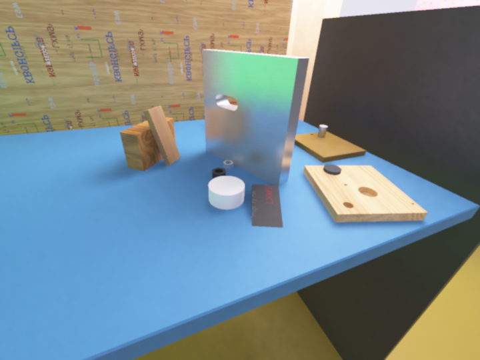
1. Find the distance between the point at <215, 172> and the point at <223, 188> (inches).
4 inches.
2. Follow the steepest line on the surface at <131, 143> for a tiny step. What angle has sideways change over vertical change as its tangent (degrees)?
0 deg.
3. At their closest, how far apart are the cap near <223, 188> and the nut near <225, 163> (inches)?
3 inches.
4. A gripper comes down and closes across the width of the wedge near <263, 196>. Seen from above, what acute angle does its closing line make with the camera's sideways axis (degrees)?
0 deg.
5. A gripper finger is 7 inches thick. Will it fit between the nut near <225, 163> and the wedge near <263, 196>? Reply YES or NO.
NO.
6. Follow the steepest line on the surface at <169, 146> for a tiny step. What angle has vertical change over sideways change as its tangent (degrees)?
72 deg.
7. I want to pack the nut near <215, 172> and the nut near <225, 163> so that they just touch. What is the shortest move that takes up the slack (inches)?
1 inch.
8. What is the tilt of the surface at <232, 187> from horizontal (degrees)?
0 deg.
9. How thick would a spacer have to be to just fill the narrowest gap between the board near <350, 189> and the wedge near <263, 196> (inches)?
3 inches.
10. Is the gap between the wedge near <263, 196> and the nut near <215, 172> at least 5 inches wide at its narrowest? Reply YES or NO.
NO.
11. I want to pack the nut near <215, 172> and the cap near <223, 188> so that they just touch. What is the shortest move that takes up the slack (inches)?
1 inch.
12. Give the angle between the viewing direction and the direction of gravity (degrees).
59 deg.
